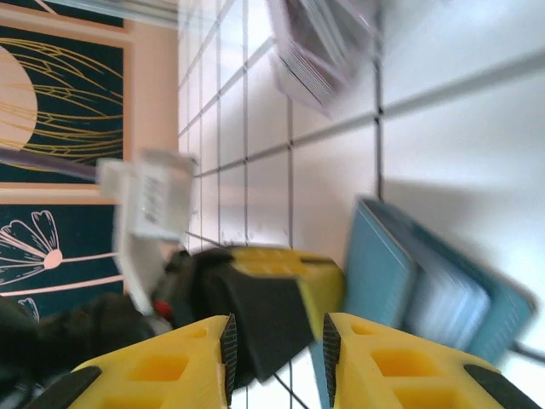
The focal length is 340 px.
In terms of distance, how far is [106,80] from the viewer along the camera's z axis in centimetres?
73.0

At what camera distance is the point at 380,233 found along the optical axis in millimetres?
144

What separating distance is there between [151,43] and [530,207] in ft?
2.76

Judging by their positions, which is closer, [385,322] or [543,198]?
[543,198]

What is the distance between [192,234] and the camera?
0.60 metres

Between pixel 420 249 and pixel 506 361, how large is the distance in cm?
4.9

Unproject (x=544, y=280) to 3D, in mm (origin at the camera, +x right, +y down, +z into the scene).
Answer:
(91, 24, 111)

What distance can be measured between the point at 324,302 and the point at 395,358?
10.3 cm

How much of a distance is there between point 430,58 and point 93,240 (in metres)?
0.74

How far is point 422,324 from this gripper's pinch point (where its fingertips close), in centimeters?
7.1

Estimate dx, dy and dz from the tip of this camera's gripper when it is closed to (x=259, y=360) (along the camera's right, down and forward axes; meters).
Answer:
(-0.008, 0.040, 0.070)

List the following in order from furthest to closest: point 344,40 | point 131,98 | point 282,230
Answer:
point 131,98 → point 282,230 → point 344,40

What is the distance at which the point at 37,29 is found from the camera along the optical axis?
0.68 m

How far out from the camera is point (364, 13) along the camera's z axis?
0.484ft

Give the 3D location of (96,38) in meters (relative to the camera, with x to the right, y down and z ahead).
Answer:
(-0.381, -0.367, 0.723)

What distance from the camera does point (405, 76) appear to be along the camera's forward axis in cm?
16.4

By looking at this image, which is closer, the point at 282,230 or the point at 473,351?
the point at 473,351

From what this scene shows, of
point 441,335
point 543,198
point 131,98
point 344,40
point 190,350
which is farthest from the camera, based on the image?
point 131,98

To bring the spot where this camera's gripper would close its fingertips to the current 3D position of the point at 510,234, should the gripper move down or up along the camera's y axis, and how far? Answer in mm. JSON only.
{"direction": "up", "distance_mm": 25}

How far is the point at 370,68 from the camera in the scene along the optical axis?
184 millimetres

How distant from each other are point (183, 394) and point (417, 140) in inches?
5.75

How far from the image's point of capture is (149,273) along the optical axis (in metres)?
0.16

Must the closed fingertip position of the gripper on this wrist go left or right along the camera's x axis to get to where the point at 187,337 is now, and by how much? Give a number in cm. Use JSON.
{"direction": "left", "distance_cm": 2.1}

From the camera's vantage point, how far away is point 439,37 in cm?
14.6

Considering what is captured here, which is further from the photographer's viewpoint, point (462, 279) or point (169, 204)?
point (169, 204)

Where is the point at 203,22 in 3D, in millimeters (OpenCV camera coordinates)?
(-108, -290, 523)

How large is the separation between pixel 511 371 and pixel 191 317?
0.12 m
